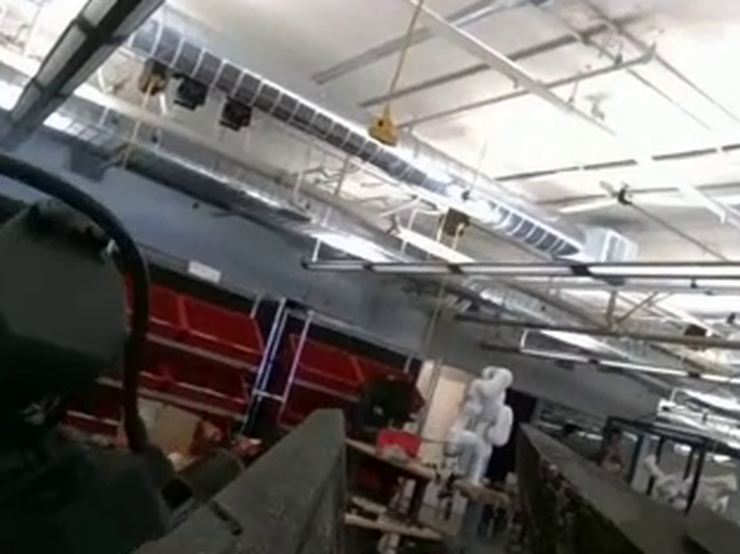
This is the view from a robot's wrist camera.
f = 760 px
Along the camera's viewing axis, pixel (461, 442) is 140.5 inches out.
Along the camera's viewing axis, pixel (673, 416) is 213.2 inches out.
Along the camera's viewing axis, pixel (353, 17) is 146.1 inches out.
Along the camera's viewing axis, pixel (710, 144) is 155.9 inches out.
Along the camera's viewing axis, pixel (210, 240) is 198.8 inches out.
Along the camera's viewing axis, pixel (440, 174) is 185.6 inches out.
